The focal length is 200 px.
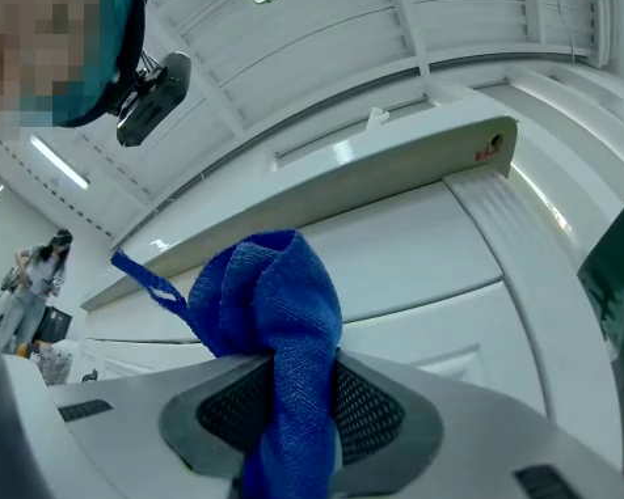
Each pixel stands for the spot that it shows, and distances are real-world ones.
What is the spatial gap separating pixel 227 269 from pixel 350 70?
7.940 ft

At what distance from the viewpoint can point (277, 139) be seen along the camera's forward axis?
1.863m

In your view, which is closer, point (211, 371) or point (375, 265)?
point (211, 371)

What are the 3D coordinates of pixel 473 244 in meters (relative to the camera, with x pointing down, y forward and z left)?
(-0.004, 0.111, -0.107)

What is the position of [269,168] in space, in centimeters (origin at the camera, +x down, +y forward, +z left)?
(-73.6, 168.9, 38.2)

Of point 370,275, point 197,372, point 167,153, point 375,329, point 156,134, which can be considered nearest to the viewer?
point 197,372

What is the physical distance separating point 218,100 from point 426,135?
90.13 inches

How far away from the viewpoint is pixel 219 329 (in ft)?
0.319

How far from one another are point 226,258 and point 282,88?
7.693ft

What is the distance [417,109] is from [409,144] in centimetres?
203.9

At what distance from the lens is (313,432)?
7.5 centimetres

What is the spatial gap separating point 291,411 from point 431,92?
7.672 feet

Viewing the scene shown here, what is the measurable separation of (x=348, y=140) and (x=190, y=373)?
0.193 meters

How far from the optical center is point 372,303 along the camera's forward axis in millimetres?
121

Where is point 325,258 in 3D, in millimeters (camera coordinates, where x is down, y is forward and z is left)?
(7, 156, -11)

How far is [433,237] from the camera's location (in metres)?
0.127

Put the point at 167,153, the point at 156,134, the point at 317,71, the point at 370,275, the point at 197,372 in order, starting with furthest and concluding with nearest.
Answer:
the point at 167,153
the point at 156,134
the point at 317,71
the point at 370,275
the point at 197,372

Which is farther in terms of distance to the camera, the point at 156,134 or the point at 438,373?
the point at 156,134

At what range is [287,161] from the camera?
1.813 meters

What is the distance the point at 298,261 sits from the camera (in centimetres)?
10.1

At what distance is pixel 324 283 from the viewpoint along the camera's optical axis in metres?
0.105

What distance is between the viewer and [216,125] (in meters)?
1.849

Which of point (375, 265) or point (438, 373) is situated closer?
point (438, 373)
